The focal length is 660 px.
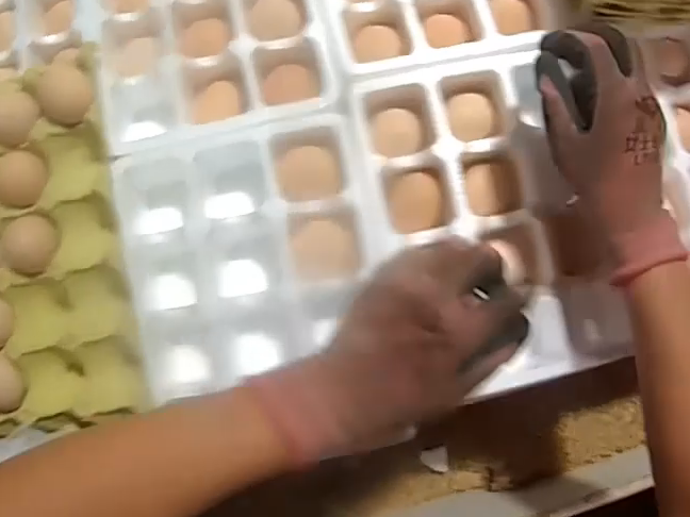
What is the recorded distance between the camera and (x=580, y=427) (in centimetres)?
65.9

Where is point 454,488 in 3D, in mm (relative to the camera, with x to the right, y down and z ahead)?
(112, 239, 639)

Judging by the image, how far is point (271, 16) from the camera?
0.503 metres

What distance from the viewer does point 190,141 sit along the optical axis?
1.540 ft

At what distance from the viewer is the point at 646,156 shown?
36.5 cm

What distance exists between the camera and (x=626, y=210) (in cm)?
36.6

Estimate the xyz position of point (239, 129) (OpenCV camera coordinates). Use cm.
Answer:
(-7.7, -9.4, 46.7)

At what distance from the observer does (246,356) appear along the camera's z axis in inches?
20.12

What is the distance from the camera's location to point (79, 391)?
432 mm

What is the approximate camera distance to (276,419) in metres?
0.327

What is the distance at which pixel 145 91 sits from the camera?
1.694ft
